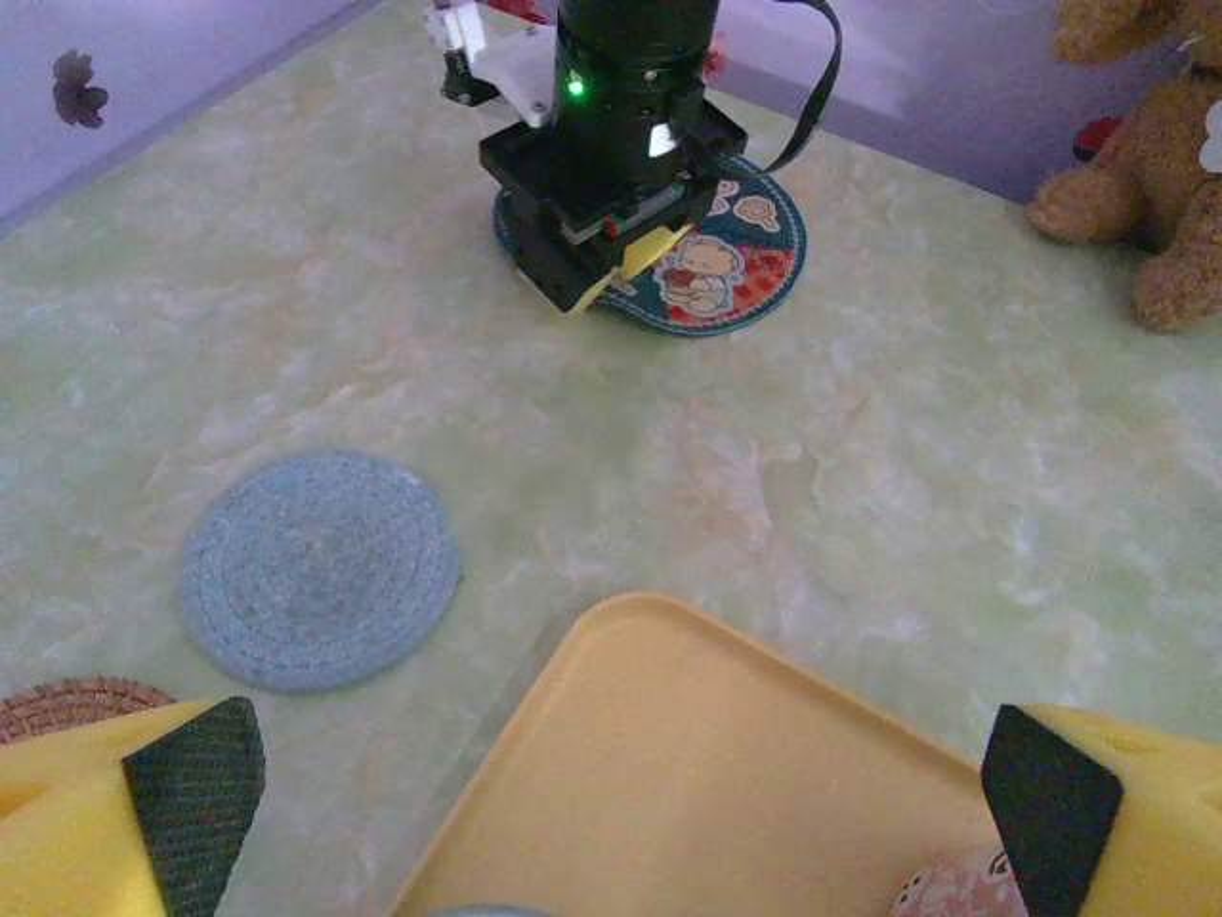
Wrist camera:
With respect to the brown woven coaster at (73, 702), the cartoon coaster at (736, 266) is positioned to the right in the frame.
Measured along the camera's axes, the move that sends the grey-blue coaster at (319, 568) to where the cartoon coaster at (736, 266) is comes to 18.7 centimetres right, 15.2 centimetres up and 12.2 centimetres forward.
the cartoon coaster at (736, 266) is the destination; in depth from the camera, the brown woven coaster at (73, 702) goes farther
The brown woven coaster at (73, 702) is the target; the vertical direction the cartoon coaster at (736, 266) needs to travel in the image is down.
